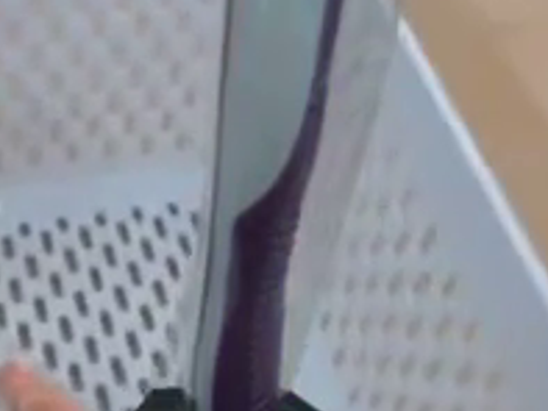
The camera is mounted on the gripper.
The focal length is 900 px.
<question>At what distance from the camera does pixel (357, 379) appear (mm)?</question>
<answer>223 millimetres</answer>
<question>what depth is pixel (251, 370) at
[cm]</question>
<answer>8.2 centimetres</answer>
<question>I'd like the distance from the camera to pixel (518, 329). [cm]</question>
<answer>17.0 centimetres</answer>
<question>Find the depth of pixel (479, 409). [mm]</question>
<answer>178 millimetres</answer>
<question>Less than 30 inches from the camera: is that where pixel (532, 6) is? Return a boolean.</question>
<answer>true</answer>
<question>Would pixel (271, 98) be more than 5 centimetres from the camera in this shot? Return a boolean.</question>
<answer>true</answer>
